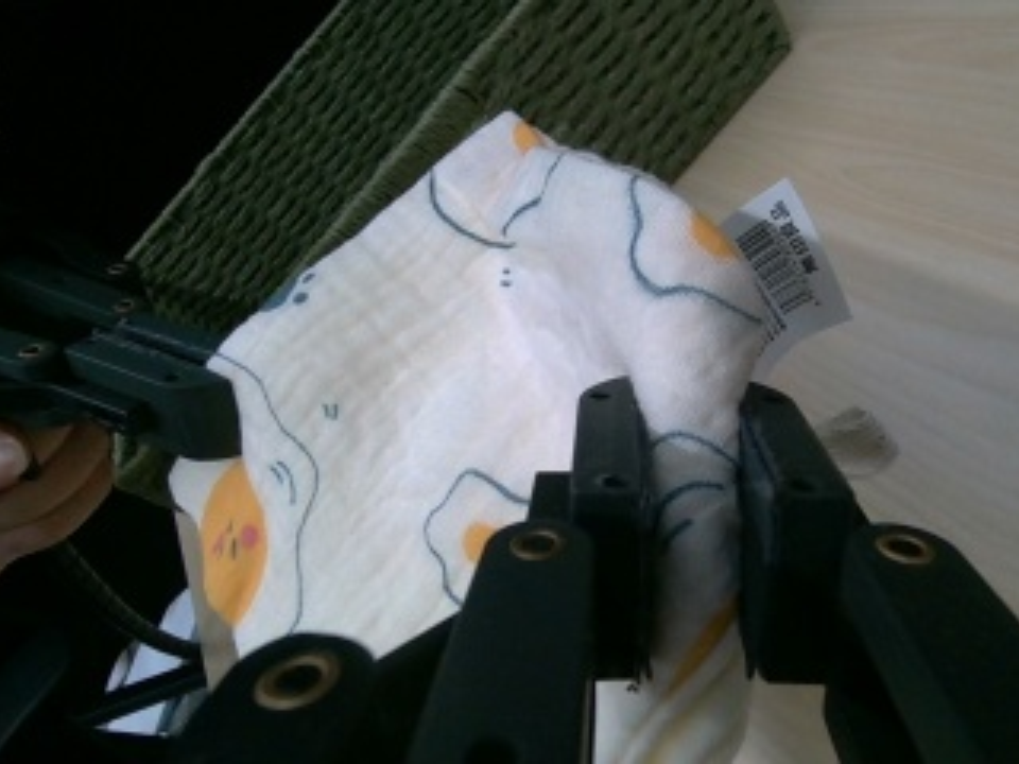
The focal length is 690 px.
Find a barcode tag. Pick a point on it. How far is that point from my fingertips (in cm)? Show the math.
Where the fingertips would meet: pixel (665, 422), depth: about 11.2 cm
Barcode tag: pixel (772, 230), depth: about 16.7 cm
Forward = object depth - fingertip depth = 16.7 - 11.2 = 5.5 cm
Right of the fingertips: about 3.0 cm
Down from the fingertips: about -4.3 cm
Total distance = sqrt(forward^2 + right^2 + down^2) = sqrt(5.5^2 + 3.0^2 + (-4.3)^2) = 7.6 cm
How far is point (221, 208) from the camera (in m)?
0.491
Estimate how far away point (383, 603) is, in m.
0.127
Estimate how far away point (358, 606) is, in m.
0.132
